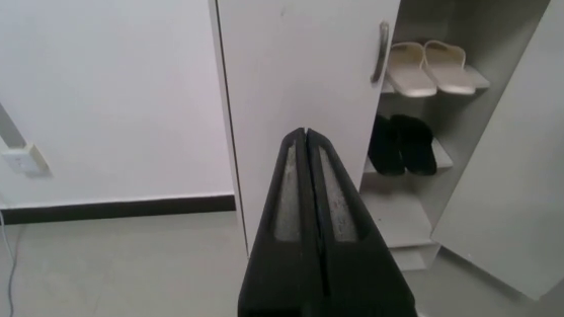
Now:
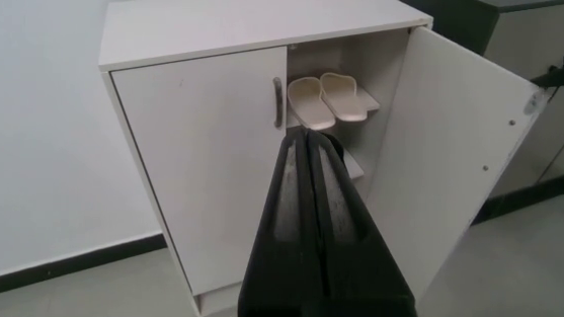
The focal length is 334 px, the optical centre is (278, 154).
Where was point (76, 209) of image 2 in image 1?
[153, 156]
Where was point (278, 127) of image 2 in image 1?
[374, 83]
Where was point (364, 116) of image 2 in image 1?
[472, 90]
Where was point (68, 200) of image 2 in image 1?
[148, 145]
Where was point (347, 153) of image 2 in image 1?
[436, 139]
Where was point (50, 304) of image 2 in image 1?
[118, 243]
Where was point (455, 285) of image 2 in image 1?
[543, 316]
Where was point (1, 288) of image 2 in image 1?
[81, 219]
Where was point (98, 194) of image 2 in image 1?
[175, 145]
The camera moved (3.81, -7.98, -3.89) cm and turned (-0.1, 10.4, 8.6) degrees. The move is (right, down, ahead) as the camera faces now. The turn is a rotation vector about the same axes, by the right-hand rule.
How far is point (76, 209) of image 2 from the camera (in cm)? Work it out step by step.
Same point in image 1: (153, 156)
Lens distortion: small
With the camera's turn undone = (153, 156) rotated by (0.1, -10.4, -8.6) degrees = (80, 181)
Shift in y = 181 - 209 = -28 px
Pixels from centre = 181 - 154 = 27 px
Depth = (focal length * move down - pixels from centre * move ahead) / shift = (334 * (-7.98) - 27 * (-3.89)) / (-28) = (-2665.32 - (-105.03)) / (-28) = -2560.29 / (-28) = 91.4 cm
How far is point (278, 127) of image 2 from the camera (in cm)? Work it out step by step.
Same point in image 1: (374, 83)
Lens distortion: small
With the camera's turn undone = (374, 83) rotated by (0.1, -10.4, -8.6) degrees = (300, 76)
Shift in y = 76 - 127 = -51 px
Pixels from centre = 76 - 154 = -78 px
Depth = (focal length * move down - pixels from centre * move ahead) / shift = (334 * (-7.98) - (-78) * (-3.89)) / (-51) = (-2665.32 - 303.42) / (-51) = -2968.74 / (-51) = 58.2 cm
